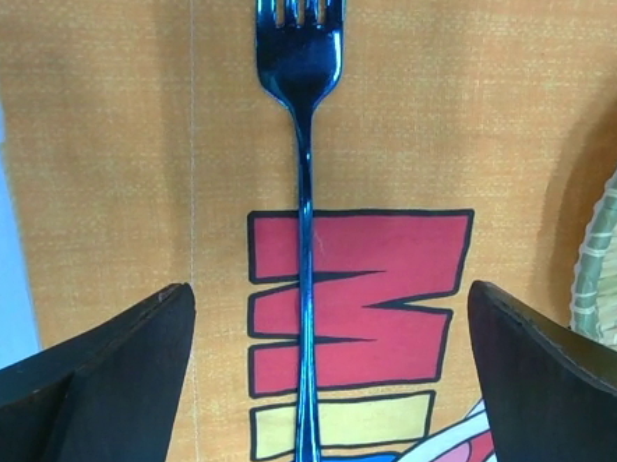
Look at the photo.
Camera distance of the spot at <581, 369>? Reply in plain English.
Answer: From the lens, the spot at <581, 369> is about 84mm away.
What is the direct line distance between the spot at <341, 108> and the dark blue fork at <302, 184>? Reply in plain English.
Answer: distance from the spot at <341, 108> to the dark blue fork at <302, 184> is roughly 25mm
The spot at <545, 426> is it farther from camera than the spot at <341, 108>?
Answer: no
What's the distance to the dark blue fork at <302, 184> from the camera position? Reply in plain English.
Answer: Looking through the camera, the dark blue fork at <302, 184> is about 164mm away.
